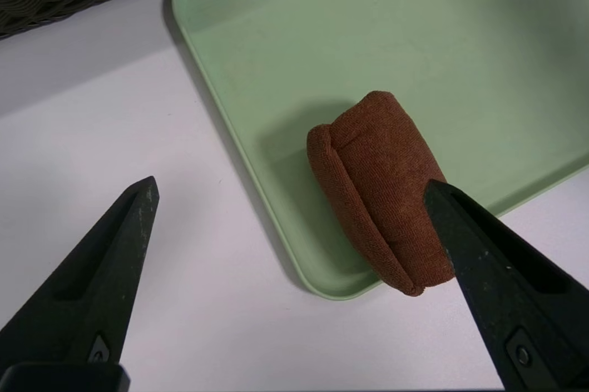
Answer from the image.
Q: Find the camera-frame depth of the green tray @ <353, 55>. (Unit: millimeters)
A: 286 millimeters from the camera.
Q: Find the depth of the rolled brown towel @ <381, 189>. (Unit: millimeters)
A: 216 millimeters from the camera.
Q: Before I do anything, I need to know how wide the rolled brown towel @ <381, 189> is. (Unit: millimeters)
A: 72 millimeters, roughly.
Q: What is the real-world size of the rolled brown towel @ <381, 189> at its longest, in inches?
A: Estimated 4.7 inches.
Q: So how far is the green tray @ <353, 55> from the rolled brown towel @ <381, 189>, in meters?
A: Straight line: 0.130 meters.
